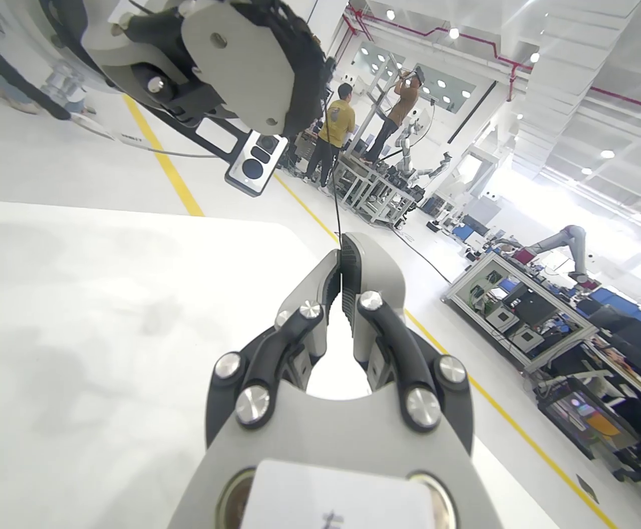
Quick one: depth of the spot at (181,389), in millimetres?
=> Roughly 272 millimetres.
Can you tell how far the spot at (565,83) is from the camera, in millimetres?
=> Maybe 3548 millimetres.
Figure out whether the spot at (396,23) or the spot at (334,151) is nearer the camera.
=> The spot at (334,151) is nearer the lens.
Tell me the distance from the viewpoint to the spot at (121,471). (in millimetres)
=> Maybe 201 millimetres.
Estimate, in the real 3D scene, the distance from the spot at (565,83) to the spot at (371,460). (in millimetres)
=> Best guess: 5678 millimetres.
